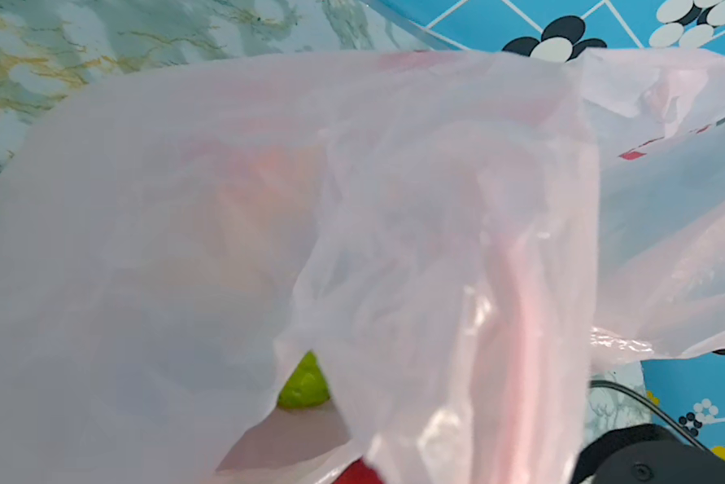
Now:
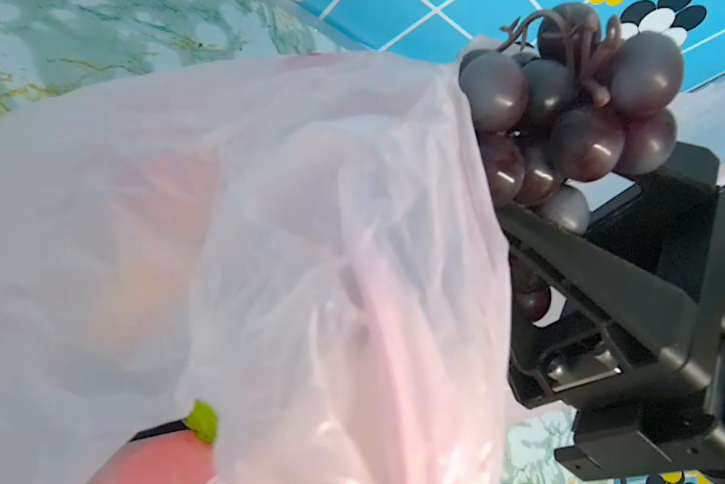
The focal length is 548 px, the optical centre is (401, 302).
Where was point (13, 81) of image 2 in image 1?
[88, 52]
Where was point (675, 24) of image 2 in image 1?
out of view
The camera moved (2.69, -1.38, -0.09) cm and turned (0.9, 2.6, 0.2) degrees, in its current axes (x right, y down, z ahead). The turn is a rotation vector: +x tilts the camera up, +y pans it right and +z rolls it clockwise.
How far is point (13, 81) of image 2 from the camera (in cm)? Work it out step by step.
Match in image 1: (88, 52)
Lens distortion: small, but non-square pixels can throw off triangulation
Depth ≈ 34.5 cm
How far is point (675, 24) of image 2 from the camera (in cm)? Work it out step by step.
Match in image 1: out of view, so can't triangulate
Depth ≈ 68.4 cm
